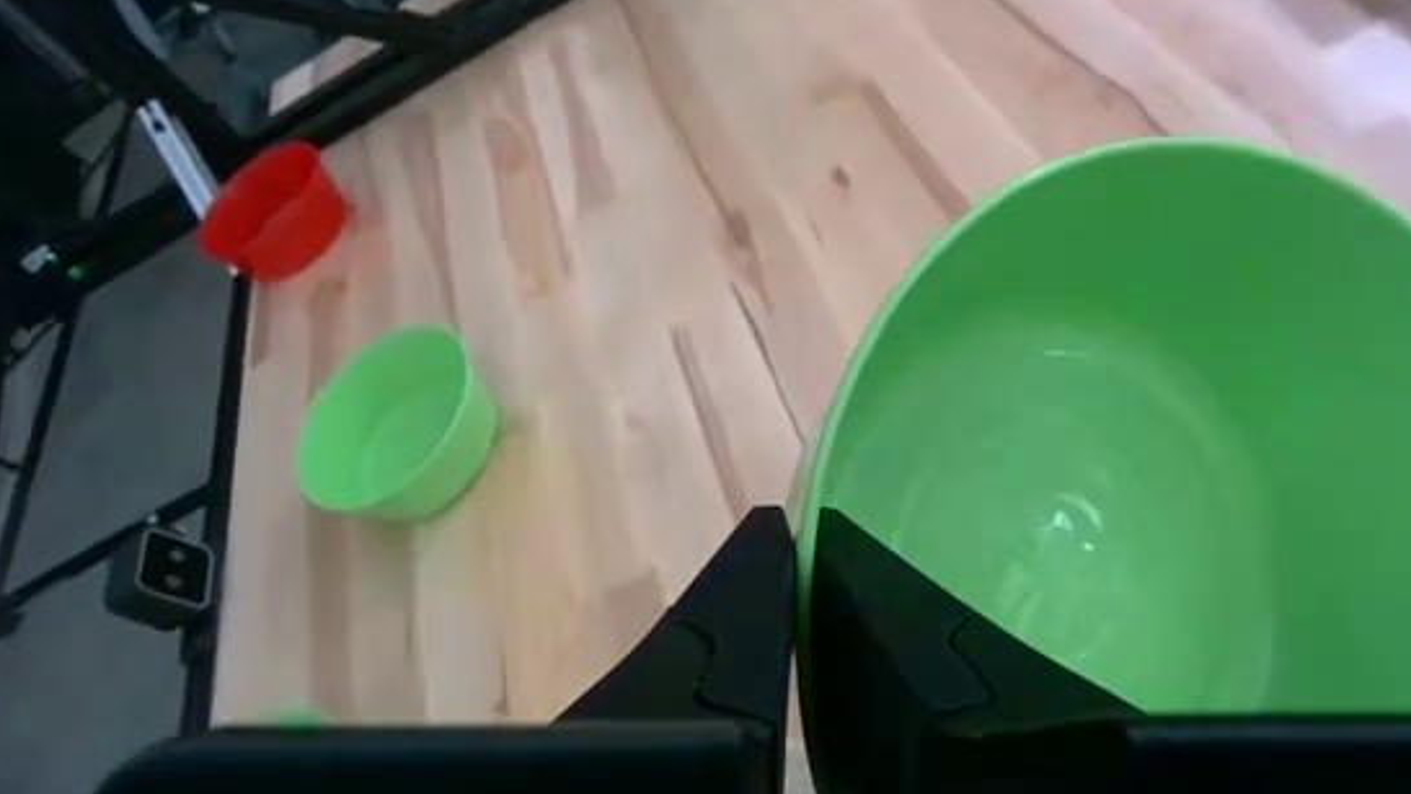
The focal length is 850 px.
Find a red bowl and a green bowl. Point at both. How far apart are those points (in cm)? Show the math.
Red bowl: at (288, 221), depth ≈ 63.4 cm
Green bowl: at (399, 433), depth ≈ 51.7 cm
Gap in the image plane ≈ 20.4 cm
Depth gap = 63.4 − 51.7 = 11.7 cm
Distance = √(gap in the image plane² + depth gap²) = √(20.4² + 11.7²) = 23.5 cm
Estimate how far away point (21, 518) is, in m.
2.272
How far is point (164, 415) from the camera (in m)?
2.241
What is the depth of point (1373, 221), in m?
0.128
